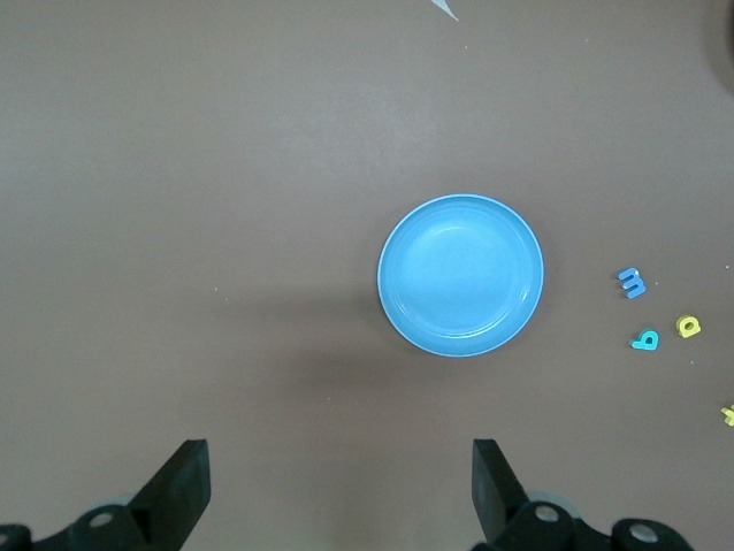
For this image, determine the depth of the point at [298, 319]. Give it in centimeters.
approximately 56.3cm
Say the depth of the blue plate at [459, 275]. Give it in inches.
approximately 21.4in
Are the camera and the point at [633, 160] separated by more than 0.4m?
yes
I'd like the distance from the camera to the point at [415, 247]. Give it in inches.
approximately 21.3in
